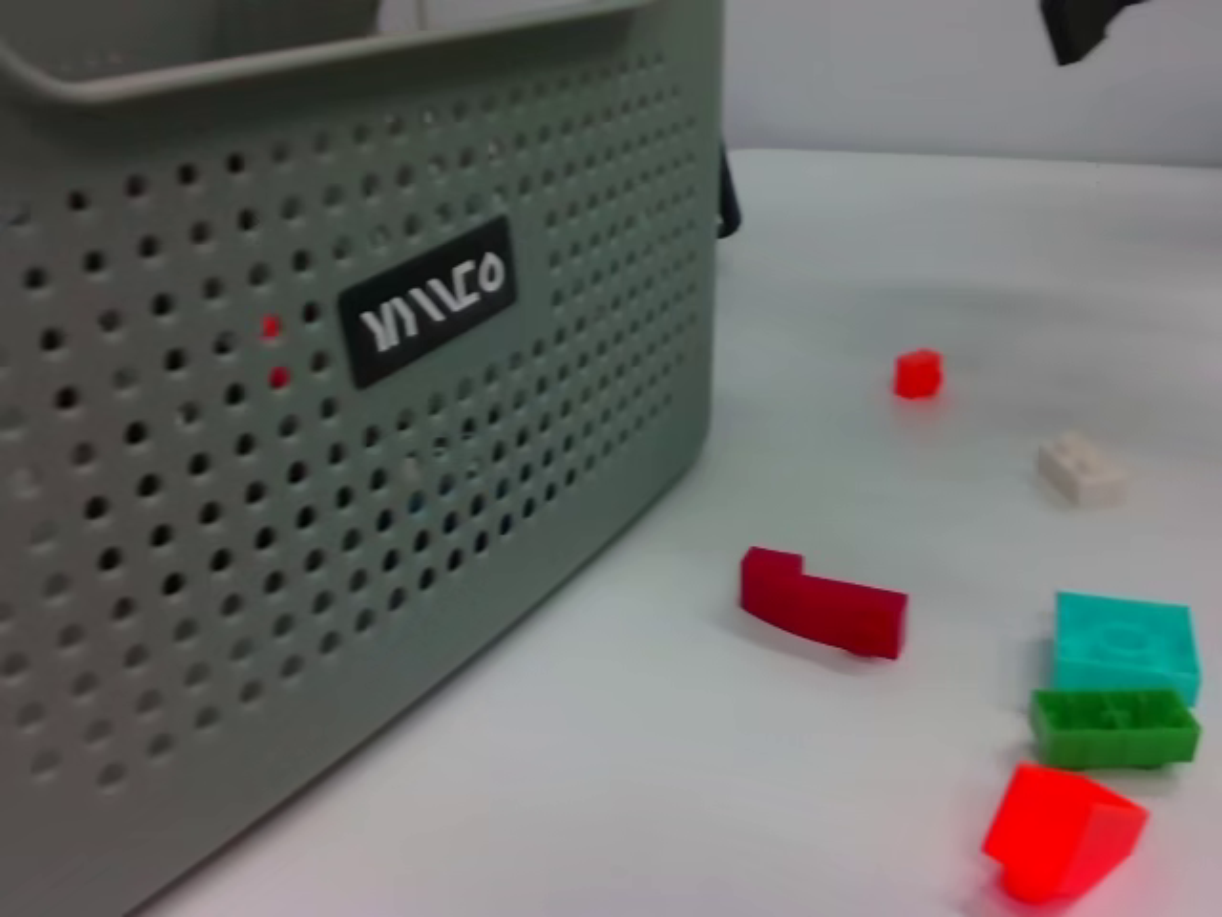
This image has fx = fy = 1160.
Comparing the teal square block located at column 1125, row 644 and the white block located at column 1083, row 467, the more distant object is the white block.
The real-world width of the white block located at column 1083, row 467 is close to 2 centimeters.
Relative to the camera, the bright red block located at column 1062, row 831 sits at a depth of 22 centimeters.
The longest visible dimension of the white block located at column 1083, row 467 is 3 centimeters.
